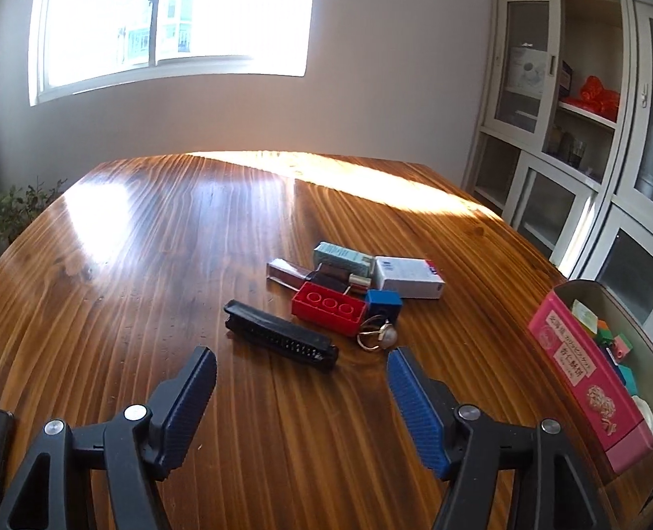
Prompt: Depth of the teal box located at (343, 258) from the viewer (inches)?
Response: 13.3 in

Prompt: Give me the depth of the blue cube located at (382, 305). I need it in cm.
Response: 27.3 cm

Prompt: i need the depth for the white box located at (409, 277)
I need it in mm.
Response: 321 mm

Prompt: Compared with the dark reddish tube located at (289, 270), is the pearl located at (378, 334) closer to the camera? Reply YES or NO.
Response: YES

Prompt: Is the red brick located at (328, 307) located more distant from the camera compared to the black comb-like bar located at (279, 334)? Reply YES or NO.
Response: YES

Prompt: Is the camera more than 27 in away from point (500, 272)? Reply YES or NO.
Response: NO

